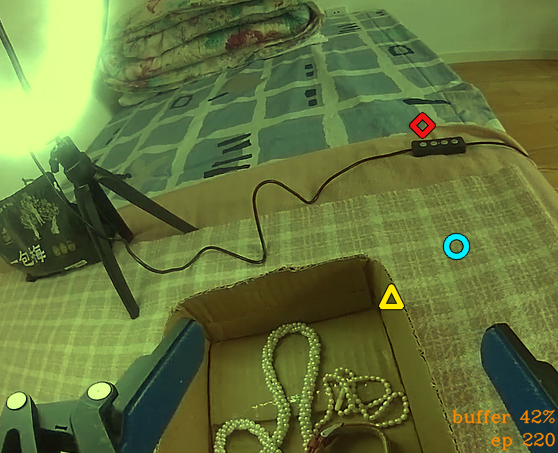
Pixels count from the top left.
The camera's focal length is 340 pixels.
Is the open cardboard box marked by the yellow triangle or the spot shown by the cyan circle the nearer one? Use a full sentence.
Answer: Between the spot shown by the cyan circle and the open cardboard box marked by the yellow triangle, the nearer to the camera turns out to be the open cardboard box marked by the yellow triangle.
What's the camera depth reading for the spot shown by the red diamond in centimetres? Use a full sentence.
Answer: As far as I can tell, the spot shown by the red diamond is 45.5 cm from the camera.
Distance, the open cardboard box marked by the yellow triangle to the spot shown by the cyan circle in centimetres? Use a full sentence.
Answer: The distance from the open cardboard box marked by the yellow triangle to the spot shown by the cyan circle is 11.4 cm.
